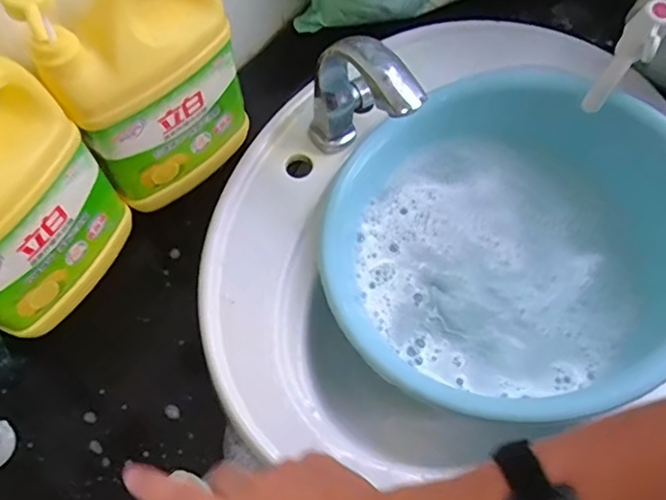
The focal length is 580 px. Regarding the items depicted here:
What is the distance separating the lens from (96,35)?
399 mm

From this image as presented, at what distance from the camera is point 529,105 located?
0.60 meters

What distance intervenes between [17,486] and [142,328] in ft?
0.51

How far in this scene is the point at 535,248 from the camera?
56.8 centimetres

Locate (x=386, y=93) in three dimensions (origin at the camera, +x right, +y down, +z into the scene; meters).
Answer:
(0.042, -0.122, 0.449)

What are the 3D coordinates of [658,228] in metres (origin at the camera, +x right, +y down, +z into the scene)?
(0.297, -0.020, 0.526)

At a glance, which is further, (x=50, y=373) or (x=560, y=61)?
(x=560, y=61)

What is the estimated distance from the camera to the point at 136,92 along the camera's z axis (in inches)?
16.93

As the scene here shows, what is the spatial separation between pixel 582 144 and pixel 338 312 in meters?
0.29

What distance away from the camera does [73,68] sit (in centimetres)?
39.5

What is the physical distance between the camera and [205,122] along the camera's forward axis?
509 mm

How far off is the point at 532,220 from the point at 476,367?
166 mm

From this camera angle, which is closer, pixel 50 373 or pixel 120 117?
pixel 120 117

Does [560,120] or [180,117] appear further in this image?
[560,120]

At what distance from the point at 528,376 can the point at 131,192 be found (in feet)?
1.28

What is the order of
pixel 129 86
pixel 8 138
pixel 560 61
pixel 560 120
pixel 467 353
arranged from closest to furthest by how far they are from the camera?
pixel 8 138
pixel 129 86
pixel 467 353
pixel 560 120
pixel 560 61

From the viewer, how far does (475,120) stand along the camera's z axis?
0.61 metres

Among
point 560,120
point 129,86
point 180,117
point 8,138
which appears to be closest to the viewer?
point 8,138

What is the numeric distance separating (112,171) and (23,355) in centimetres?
17.9

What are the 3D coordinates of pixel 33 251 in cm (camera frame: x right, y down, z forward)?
(-22.1, 0.1, 42.6)

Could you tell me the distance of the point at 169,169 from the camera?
0.52 meters

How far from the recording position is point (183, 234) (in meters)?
0.56

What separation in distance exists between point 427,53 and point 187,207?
0.33m
